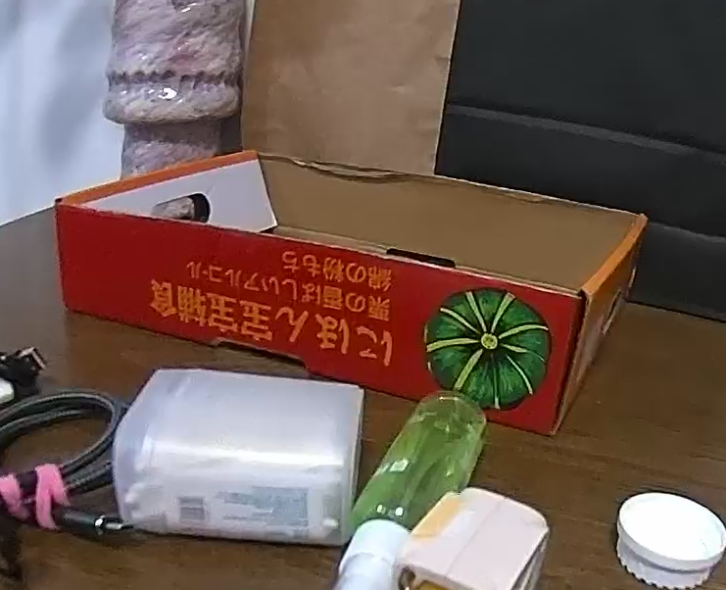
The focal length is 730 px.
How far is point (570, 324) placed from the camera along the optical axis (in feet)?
1.01

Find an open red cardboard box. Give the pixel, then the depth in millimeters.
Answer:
(313, 313), 368 millimeters

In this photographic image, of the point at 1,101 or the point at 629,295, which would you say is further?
the point at 1,101

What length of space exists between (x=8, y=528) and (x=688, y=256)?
481mm

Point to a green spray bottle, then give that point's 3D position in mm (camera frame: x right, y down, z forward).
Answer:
(415,479), at (18, 64, 246)

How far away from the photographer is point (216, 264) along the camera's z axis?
1.274ft

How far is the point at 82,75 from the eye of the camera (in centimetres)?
81.7

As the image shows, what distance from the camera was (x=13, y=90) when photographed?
2.834 ft

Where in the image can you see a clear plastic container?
(239, 455)

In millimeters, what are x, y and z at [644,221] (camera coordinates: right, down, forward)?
(192, -56, 479)

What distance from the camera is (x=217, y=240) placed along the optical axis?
38.2 centimetres

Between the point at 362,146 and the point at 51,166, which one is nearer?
the point at 362,146

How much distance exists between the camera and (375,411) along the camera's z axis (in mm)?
350

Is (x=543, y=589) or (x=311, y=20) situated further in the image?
(x=311, y=20)

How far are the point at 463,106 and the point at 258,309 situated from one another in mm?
263

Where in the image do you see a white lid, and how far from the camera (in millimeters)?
(672, 540), 231 millimeters

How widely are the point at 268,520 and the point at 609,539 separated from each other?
0.13 m

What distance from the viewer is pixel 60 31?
32.07 inches

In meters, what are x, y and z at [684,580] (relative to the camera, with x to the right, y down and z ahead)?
(0.113, 0.100, 0.226)

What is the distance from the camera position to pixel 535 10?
1.690 ft

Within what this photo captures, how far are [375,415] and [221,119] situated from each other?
1.422ft
